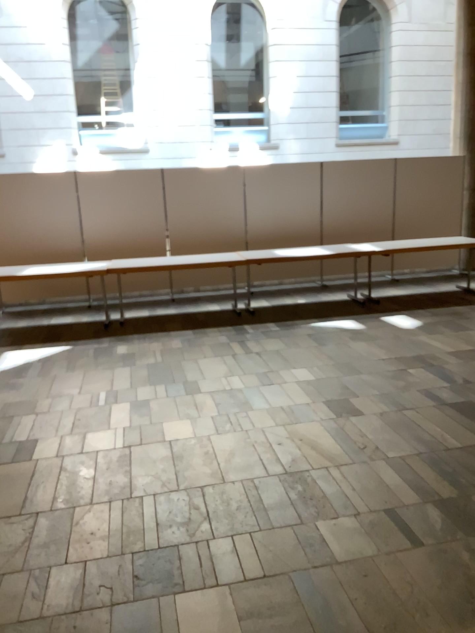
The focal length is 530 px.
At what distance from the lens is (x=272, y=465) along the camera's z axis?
306cm

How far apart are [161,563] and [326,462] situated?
1.16 metres

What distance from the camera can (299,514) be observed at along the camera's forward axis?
2.58 m

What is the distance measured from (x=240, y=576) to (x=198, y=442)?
1.24m

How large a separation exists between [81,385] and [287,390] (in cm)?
173

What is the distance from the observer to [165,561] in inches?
90.3

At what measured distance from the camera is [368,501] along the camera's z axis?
8.71 feet

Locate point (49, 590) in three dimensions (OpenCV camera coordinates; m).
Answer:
(-0.76, 1.14, 2.16)

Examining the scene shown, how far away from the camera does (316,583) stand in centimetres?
212

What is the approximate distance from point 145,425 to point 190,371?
1.12m

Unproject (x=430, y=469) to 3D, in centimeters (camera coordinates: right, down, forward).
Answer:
(107, 88, 292)

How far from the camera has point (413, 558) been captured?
7.35ft

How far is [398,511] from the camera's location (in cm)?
256

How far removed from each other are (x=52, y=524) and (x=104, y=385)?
192cm

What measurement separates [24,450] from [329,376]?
2.39m

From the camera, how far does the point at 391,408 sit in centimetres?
375

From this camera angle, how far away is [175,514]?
262cm

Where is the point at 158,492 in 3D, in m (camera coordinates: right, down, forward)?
(-0.41, 0.97, 2.82)
